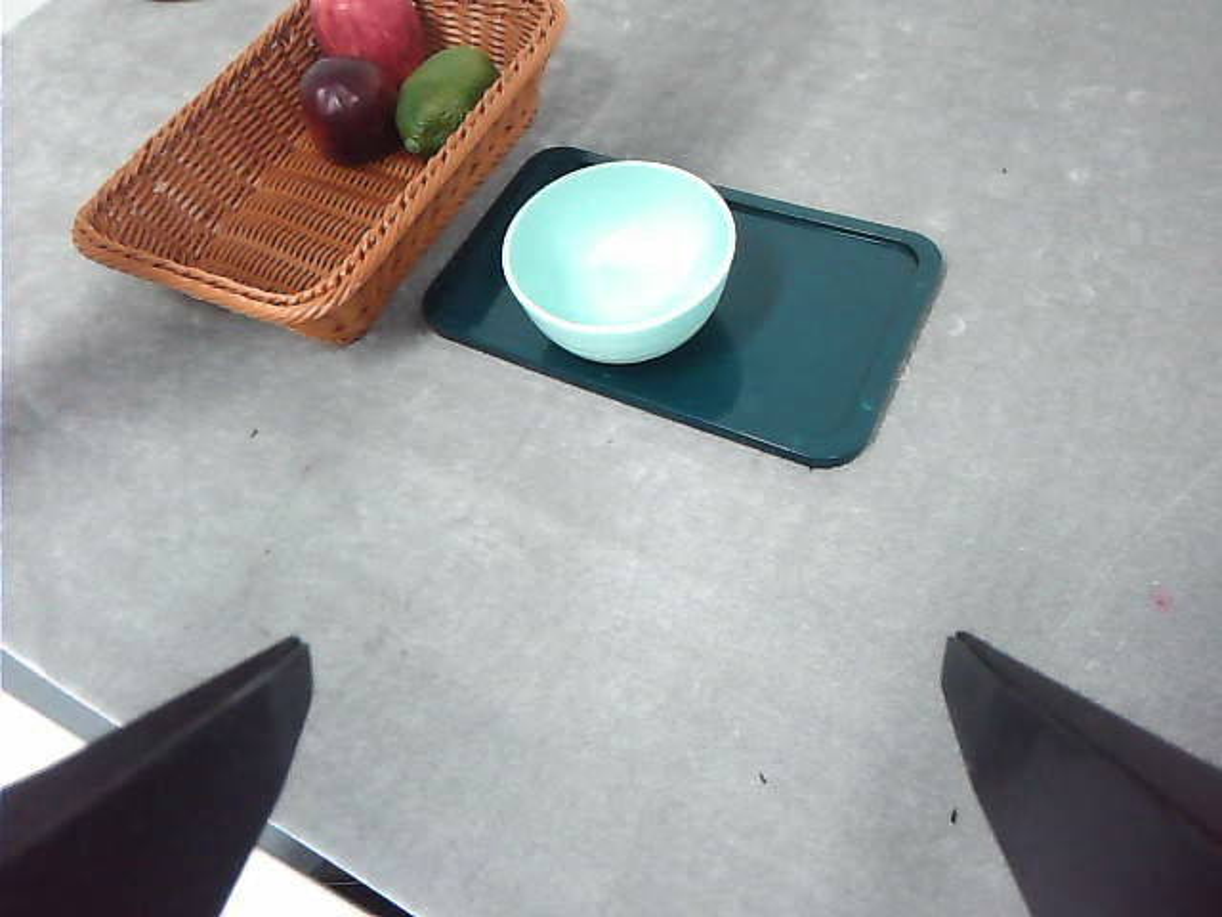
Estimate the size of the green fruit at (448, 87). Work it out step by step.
Actual size ~ 7.2 cm
Edge pixels: (401, 135), (482, 54)
Size in pixels = sqrt((482 - 401)**2 + (135 - 54)**2) = 115 px
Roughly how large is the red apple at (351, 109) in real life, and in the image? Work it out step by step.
Actual size ~ 5.4 cm
Edge pixels: (304, 112), (394, 108)
Size in pixels = sqrt((394 - 304)**2 + (112 - 108)**2) = 90 px
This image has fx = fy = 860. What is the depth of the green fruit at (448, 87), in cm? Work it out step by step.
Depth = focal length * actual size / size in pixels = 860 * 7.2 / 115 = 53.8 cm
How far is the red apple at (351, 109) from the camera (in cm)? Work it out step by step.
Depth = focal length * actual size / size in pixels = 860 * 5.4 / 90 = 51.6 cm
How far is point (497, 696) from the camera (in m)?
0.382
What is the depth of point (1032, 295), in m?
0.464
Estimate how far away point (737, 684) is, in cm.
37.3
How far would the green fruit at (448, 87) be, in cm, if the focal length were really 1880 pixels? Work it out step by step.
Depth = focal length * actual size / size in pixels = 1880 * 7.2 / 115 = 117.7 cm
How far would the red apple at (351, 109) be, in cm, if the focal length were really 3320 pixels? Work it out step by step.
Depth = focal length * actual size / size in pixels = 3320 * 5.4 / 90 = 199.2 cm
